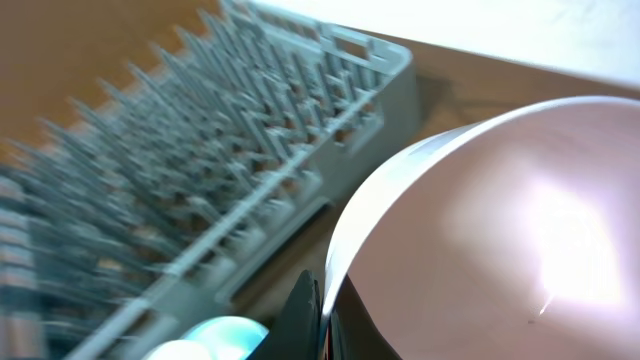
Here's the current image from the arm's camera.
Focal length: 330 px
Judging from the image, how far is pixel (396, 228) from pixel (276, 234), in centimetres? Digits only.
22.0
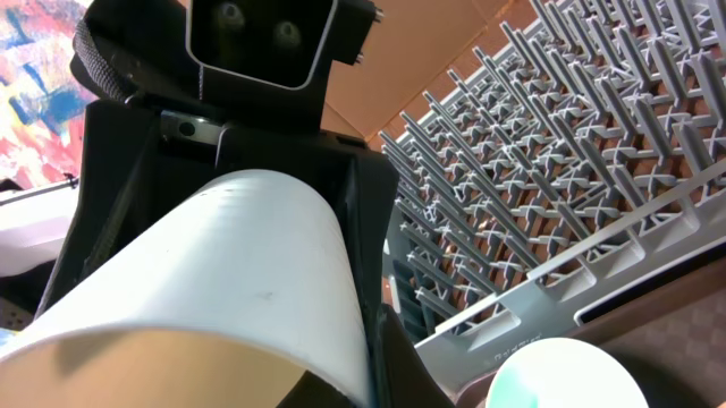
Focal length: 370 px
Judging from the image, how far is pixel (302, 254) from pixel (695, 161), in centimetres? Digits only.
36.2
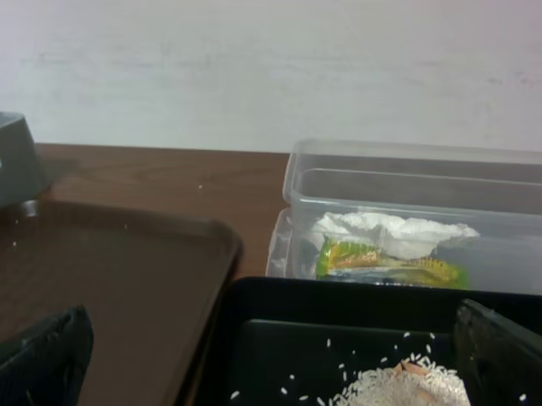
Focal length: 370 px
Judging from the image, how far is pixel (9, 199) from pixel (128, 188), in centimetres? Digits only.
14.0
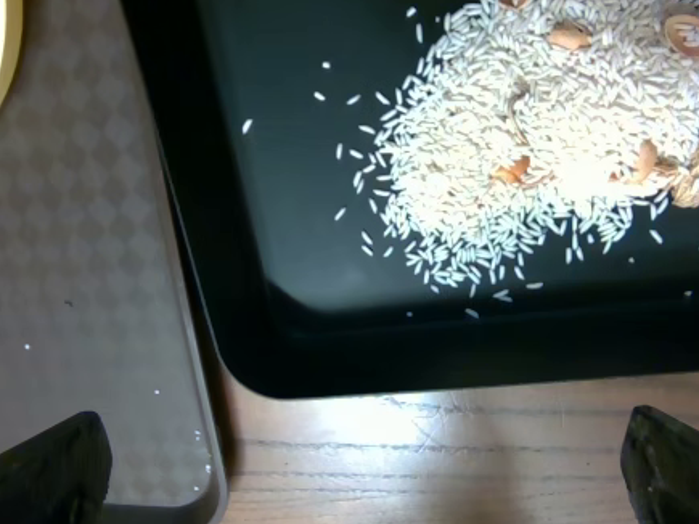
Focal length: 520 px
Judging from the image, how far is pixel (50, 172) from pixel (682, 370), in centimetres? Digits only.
27.7
